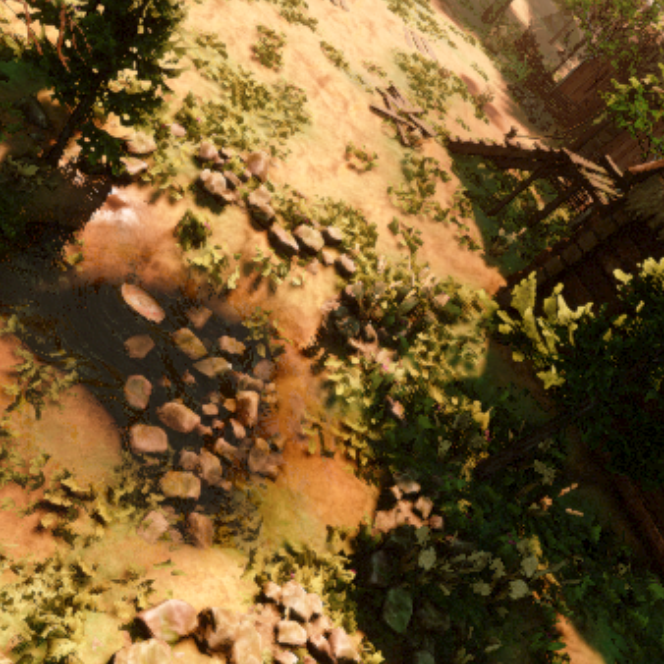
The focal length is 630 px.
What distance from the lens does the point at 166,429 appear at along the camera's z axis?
8.40 m

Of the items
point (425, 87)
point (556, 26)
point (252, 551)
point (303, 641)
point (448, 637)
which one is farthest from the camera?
point (556, 26)

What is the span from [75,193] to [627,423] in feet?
31.6

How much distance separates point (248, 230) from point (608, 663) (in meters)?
8.21

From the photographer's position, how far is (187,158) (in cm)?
1045

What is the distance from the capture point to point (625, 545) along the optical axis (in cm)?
1076

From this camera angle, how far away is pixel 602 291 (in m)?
11.5

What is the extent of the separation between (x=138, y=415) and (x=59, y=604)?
271cm

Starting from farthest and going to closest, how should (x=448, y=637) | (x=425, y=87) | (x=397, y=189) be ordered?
(x=425, y=87), (x=397, y=189), (x=448, y=637)

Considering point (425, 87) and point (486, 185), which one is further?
point (425, 87)

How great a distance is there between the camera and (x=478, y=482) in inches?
405

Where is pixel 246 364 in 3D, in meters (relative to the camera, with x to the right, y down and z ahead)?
(-1.37, 0.47, 9.85)

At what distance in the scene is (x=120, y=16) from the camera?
7.12m

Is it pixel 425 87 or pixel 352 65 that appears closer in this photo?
pixel 352 65

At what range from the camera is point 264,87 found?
1261 cm

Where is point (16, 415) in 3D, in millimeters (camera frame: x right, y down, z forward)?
(-3661, 940, 7094)

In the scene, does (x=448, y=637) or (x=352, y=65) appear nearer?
(x=448, y=637)

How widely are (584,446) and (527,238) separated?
5859 mm

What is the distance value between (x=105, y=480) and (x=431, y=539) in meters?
4.69

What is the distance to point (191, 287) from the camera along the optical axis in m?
9.79

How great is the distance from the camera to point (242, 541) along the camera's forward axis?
8.09 metres

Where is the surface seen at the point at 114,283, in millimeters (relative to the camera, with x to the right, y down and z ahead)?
(-3246, -745, 9080)

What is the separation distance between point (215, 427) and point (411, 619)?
11.6 ft
